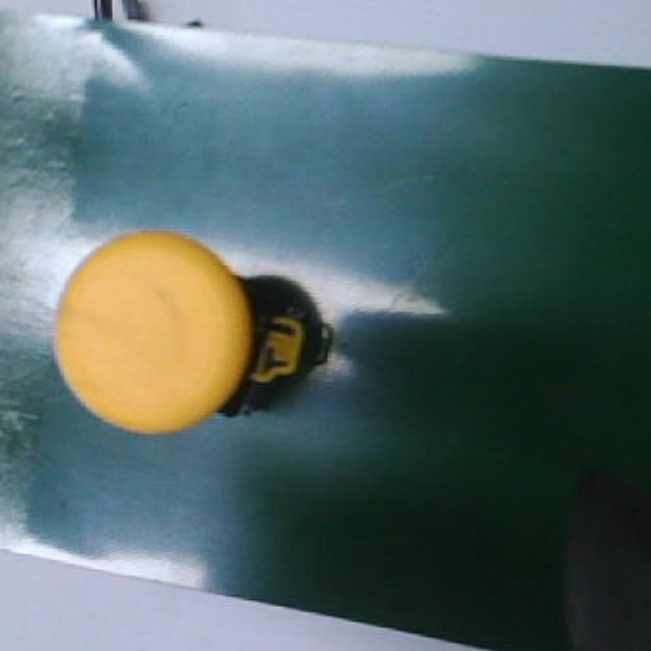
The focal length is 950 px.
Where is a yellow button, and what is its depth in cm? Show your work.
Pixel: (154, 314)
Endpoints: (153, 231), (153, 431)
Span in pixels = 431 - 231 = 200 px
True span ≈ 3.2 cm
Distance = focal length · true span / span in pixels = 950 · 3.2 / 200 = 15.2 cm
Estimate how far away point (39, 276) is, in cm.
25.9
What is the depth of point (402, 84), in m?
0.247
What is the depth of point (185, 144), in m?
0.255
